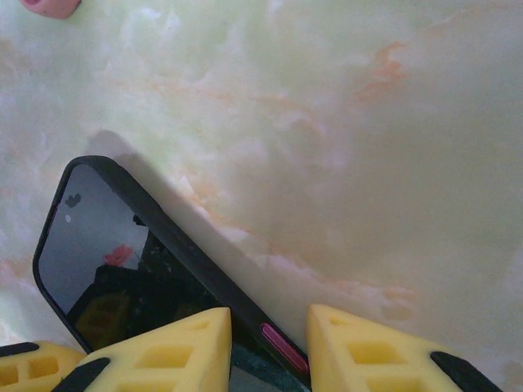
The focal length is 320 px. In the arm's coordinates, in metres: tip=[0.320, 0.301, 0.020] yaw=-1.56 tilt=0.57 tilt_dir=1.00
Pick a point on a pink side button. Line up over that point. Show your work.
Pink side button: pixel (286, 347)
Where the gripper would land: (276, 314)
Gap right in the picture ≈ 0.004 m
Gap up in the picture ≈ -0.008 m
Picture right, in the arm's axes = (cos(yaw), sin(yaw)) = (cos(-1.56), sin(-1.56)) = (0.011, -1.000)
Picture up, in the arm's axes = (-sin(yaw), cos(yaw)) = (1.000, 0.011)
Move = gap right × picture right + gap up × picture up = 0.004 × (0.011, -1.000) + (-0.008) × (1.000, 0.011) = (-0.008, -0.004) m
New position = tip + move = (0.320, 0.301) + (-0.008, -0.004) = (0.312, 0.297) m
Distance to move = √((-0.008)² + (-0.004)²) = 0.009 m
Lined up before the move (within 0.02 m)? 0.009 < 0.02, so yes
